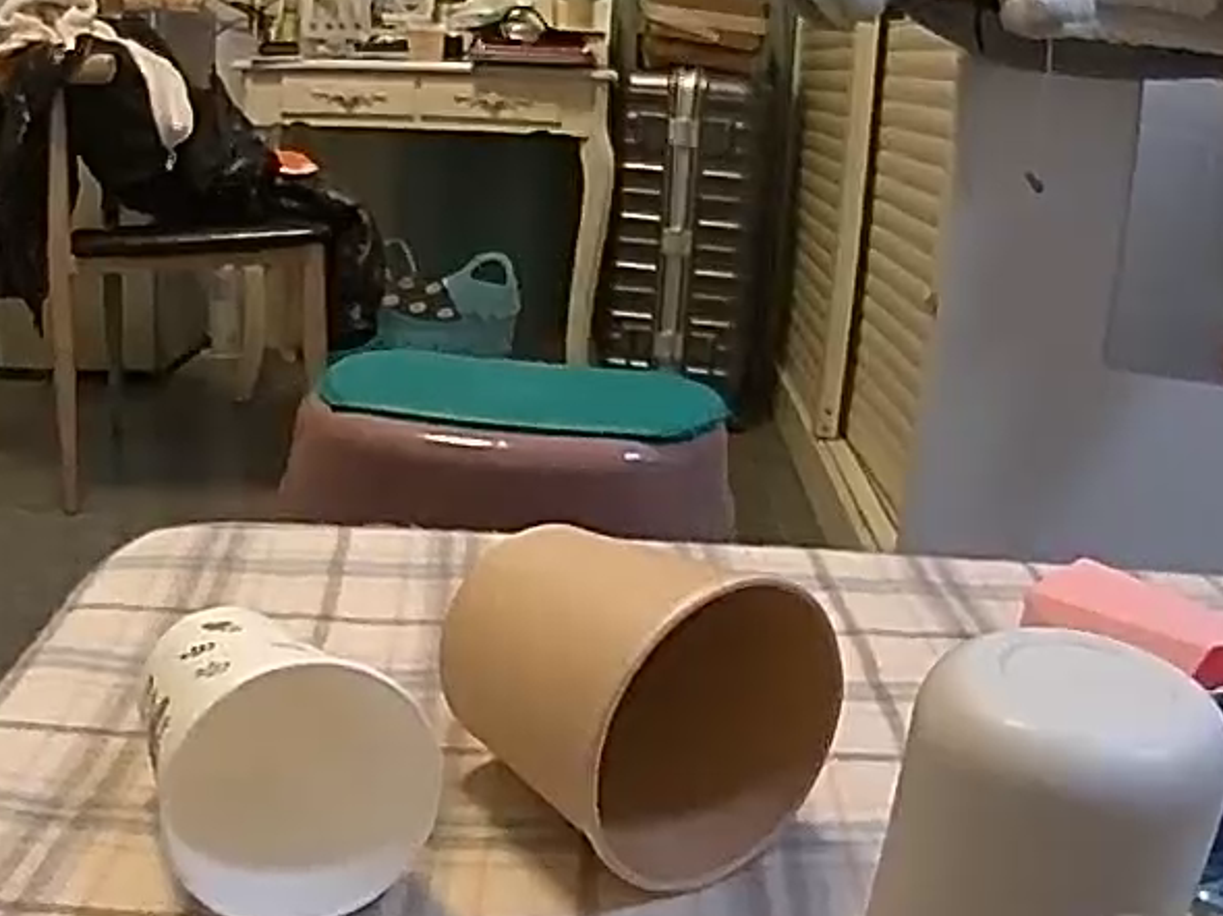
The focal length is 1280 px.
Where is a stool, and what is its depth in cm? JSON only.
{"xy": [510, 442], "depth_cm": 88.1}
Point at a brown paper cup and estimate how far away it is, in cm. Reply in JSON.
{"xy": [656, 732], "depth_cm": 38.6}
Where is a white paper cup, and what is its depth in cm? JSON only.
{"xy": [293, 794], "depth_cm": 30.5}
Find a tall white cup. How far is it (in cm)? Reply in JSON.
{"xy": [1029, 908], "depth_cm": 22.1}
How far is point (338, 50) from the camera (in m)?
2.42
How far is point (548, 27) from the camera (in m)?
2.52
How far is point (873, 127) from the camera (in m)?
1.95
